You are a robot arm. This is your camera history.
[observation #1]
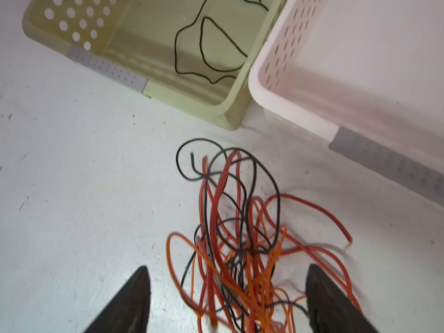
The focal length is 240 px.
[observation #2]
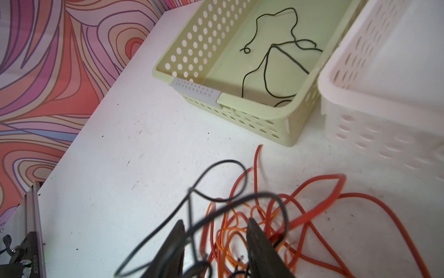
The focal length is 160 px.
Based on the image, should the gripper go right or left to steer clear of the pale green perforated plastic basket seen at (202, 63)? right
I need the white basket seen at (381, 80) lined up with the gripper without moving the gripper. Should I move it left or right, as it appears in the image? left
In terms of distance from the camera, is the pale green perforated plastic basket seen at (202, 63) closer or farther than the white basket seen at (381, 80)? farther
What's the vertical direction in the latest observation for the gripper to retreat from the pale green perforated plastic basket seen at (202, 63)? down
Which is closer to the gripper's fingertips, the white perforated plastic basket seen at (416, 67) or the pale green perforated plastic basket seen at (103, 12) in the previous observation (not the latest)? the white perforated plastic basket
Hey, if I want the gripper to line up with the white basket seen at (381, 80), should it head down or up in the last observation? up
